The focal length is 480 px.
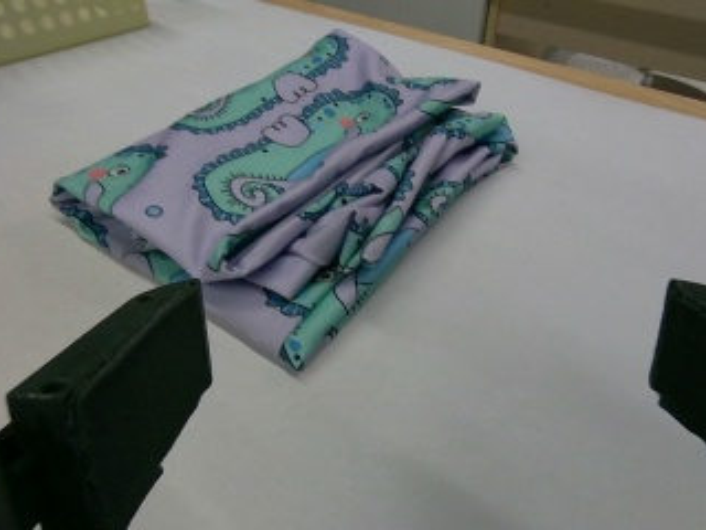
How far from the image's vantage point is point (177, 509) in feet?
0.454

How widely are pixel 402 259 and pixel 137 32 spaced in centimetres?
37.6

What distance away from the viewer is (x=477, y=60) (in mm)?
398

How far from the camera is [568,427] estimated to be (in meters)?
0.153

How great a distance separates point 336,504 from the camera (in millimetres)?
138

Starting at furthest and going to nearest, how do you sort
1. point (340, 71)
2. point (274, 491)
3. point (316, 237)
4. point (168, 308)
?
point (340, 71), point (316, 237), point (274, 491), point (168, 308)

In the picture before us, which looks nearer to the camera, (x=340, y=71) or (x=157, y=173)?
(x=157, y=173)

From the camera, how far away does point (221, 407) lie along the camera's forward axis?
0.162m

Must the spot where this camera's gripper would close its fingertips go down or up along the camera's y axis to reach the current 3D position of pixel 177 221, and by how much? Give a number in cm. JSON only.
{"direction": "up", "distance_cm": 2.4}

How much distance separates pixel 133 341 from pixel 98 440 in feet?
0.045

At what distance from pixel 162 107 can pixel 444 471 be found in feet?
0.972

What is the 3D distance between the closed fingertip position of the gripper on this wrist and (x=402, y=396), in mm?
65

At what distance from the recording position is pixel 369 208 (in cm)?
19.2

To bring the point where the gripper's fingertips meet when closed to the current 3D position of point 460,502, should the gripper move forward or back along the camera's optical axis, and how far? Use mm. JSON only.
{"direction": "forward", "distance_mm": 25}

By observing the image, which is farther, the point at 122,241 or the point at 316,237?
the point at 122,241

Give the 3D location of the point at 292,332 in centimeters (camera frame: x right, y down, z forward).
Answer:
(-2.2, 2.4, 17.6)

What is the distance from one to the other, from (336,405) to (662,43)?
4.575 feet

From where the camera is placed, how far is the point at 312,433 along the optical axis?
0.505 ft

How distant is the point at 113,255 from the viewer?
0.717 ft

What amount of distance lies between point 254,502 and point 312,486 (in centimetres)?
1.7

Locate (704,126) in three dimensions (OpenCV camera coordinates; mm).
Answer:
(243, -95, 313)

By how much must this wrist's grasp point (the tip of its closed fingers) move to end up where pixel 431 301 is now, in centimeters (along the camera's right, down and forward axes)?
(1.6, 0.9, 8.4)

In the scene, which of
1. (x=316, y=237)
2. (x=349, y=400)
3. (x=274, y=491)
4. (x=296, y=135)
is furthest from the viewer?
(x=296, y=135)

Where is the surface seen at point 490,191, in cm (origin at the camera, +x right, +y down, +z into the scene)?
(7.5, -4.0, 25.5)

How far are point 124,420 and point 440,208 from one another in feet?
0.590

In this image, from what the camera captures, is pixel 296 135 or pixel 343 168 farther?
pixel 296 135

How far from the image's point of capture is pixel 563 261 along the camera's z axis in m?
0.212
